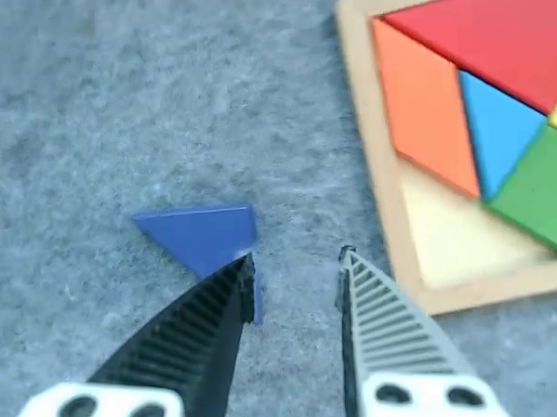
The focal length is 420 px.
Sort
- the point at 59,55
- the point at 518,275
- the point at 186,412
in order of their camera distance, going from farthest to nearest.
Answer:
the point at 59,55 > the point at 518,275 > the point at 186,412

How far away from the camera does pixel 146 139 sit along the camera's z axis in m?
0.16

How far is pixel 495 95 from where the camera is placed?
142 millimetres

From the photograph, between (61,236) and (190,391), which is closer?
(190,391)

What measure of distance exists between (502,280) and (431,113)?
0.06 m

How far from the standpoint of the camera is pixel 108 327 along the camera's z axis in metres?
0.17

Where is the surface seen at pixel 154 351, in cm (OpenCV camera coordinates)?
(-2.6, 3.0, 8.8)

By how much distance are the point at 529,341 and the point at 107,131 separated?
17.7cm

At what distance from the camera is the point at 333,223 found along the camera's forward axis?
0.16 m

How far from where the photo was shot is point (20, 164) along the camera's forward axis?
0.17 metres

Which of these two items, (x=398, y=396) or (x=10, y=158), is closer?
(x=398, y=396)

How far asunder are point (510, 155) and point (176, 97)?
0.401 feet

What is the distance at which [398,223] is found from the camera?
0.15 meters

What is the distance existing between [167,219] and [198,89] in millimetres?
51

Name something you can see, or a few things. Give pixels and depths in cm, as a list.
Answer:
- dark blue triangle [203, 235]: 15.9 cm

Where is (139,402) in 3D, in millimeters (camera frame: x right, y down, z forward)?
(-24, 33, 73)

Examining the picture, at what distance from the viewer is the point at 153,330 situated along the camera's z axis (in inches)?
3.67

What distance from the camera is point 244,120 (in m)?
0.16
